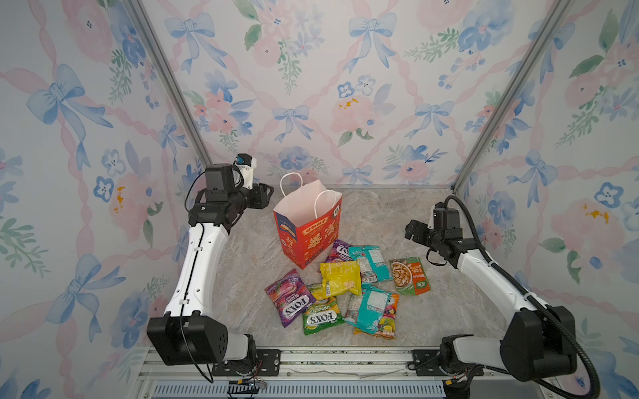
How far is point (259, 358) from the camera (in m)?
0.759
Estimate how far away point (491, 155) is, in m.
1.042
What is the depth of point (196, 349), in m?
0.413
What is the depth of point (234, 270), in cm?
95.0
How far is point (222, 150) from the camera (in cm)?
110.6
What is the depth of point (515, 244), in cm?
90.0
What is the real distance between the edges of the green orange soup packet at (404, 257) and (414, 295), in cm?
14.2
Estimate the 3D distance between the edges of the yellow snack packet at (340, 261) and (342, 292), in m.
0.108
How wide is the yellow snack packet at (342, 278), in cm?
14.1
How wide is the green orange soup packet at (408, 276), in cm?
12.7
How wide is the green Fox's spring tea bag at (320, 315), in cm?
12.5
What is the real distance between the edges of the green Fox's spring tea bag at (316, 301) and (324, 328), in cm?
9.0
